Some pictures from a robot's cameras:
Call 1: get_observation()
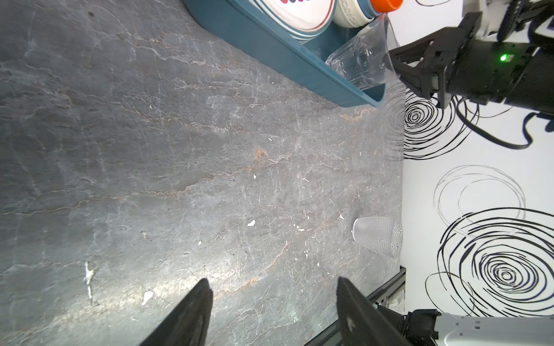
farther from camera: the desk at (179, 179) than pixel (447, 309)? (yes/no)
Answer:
No.
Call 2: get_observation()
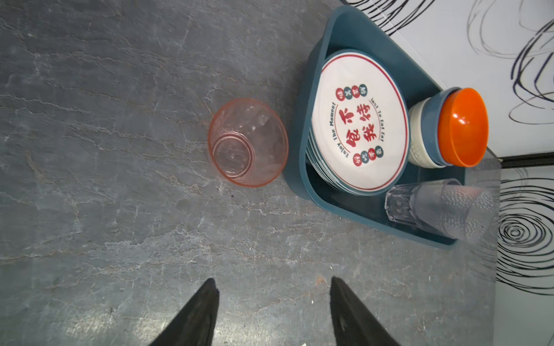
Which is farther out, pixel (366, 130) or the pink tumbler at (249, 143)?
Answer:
pixel (366, 130)
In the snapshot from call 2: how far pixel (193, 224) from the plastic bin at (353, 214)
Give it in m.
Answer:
0.182
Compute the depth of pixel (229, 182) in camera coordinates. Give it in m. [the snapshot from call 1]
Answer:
0.218
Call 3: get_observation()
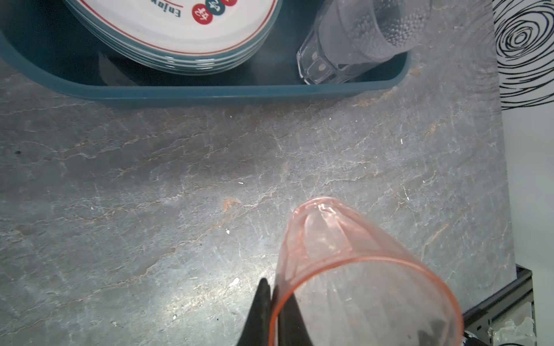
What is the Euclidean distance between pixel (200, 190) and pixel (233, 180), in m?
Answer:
0.037
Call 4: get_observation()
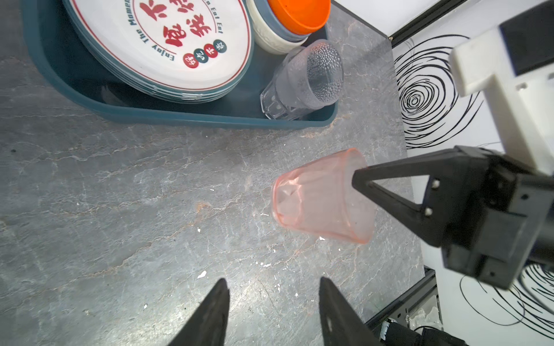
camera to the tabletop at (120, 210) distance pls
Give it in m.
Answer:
0.217
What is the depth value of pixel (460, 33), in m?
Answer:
0.545
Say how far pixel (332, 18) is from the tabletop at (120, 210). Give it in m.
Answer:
0.571
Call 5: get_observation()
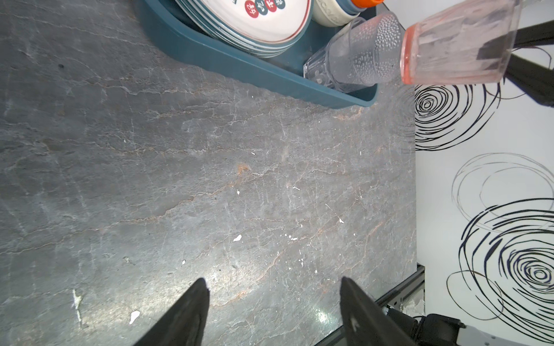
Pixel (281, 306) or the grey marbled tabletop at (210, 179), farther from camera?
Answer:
pixel (281, 306)
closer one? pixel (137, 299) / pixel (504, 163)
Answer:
pixel (137, 299)
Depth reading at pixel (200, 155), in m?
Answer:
0.219
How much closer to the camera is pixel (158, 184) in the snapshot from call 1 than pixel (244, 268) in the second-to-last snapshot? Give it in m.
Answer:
0.115
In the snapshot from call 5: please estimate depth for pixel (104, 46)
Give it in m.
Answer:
0.172
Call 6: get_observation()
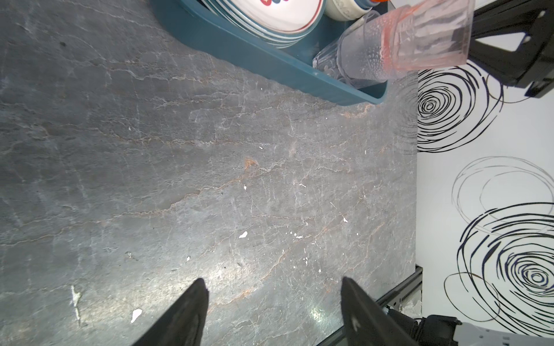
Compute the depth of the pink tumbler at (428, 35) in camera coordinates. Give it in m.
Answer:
0.205
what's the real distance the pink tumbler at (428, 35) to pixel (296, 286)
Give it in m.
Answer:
0.334
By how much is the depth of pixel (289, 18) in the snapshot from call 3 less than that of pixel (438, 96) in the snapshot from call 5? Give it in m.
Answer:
0.394
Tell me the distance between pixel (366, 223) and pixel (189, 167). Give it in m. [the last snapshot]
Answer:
0.382
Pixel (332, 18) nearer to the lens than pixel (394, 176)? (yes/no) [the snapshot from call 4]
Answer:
No.
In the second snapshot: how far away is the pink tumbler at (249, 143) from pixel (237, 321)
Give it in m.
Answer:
0.202
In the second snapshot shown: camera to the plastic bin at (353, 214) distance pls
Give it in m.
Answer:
0.223
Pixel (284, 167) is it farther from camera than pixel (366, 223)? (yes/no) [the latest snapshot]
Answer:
No.
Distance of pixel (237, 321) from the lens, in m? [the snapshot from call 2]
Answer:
0.232
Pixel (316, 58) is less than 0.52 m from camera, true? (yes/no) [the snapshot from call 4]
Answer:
Yes.
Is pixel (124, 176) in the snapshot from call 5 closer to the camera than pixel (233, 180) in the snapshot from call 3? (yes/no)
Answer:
Yes.
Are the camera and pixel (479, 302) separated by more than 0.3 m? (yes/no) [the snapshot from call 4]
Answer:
Yes.
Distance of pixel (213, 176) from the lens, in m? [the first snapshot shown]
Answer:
0.206
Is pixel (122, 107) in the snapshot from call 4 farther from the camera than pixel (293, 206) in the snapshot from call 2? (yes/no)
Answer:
No.
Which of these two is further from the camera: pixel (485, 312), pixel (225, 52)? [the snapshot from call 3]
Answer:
pixel (485, 312)
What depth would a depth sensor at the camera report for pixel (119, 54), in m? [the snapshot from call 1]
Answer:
0.152
